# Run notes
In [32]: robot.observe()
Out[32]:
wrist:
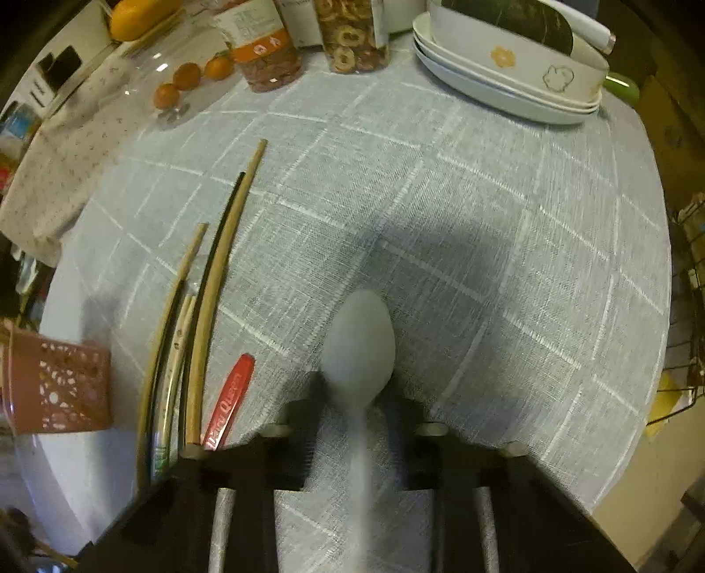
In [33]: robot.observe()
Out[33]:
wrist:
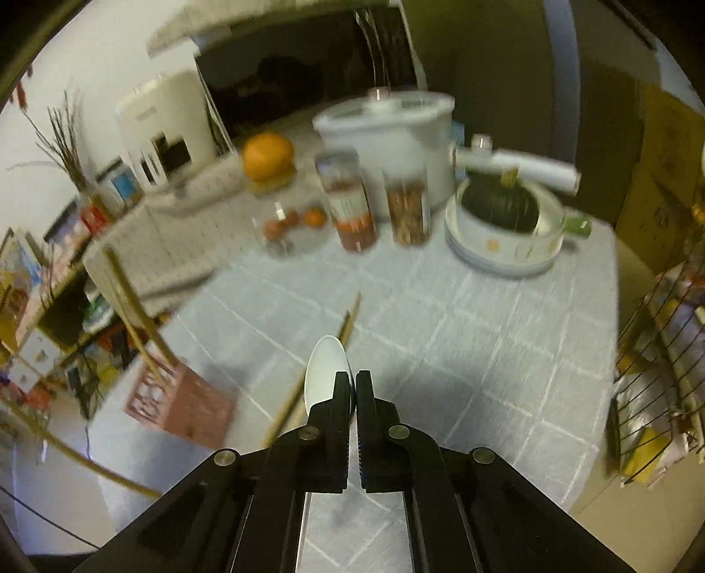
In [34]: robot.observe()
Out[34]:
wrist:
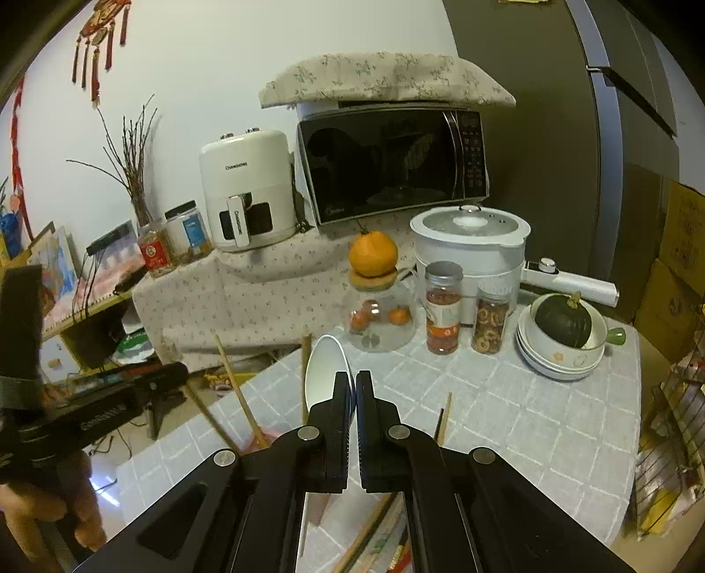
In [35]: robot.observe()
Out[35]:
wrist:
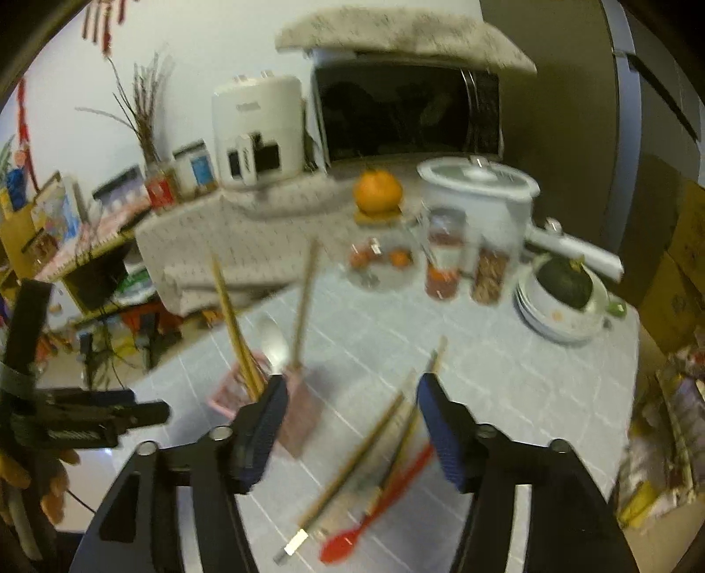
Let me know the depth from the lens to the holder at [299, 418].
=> From where the picture was taken, the holder at [299, 418] is about 10.1 in away.
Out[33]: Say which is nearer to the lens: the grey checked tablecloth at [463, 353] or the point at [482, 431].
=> The nearer to the camera, of the grey checked tablecloth at [463, 353] and the point at [482, 431], is the point at [482, 431].
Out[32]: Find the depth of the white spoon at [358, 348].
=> From the lens, the white spoon at [358, 348] is about 4.6 in away.
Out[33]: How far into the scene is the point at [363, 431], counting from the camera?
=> Measured from the camera, the point at [363, 431] is 3.2 in away.
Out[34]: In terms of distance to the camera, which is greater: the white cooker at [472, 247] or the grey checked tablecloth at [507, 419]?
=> Ranking the white cooker at [472, 247] and the grey checked tablecloth at [507, 419] by depth, the farther comes out as the white cooker.
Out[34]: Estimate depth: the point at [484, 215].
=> The point at [484, 215] sits 18.8 in from the camera.
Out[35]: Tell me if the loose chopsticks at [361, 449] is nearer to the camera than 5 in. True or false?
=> False
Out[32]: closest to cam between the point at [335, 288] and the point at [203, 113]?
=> Between the point at [335, 288] and the point at [203, 113], the one closer to the camera is the point at [335, 288].
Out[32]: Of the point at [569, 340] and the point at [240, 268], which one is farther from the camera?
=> Of the point at [240, 268] and the point at [569, 340], the one with the larger depth is the point at [240, 268].
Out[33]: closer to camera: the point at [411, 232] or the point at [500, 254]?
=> In the depth comparison of the point at [411, 232] and the point at [500, 254], the closer one is the point at [500, 254].
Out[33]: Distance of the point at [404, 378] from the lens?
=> The distance between the lens and the point at [404, 378] is 10.4 in.
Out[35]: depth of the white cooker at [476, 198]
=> By my estimate, the white cooker at [476, 198] is 14.3 in from the camera.
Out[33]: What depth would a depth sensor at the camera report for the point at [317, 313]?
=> The point at [317, 313] lies at roughly 13.5 in from the camera.
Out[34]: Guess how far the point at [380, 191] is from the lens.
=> The photo places the point at [380, 191] at a depth of 22.2 in.
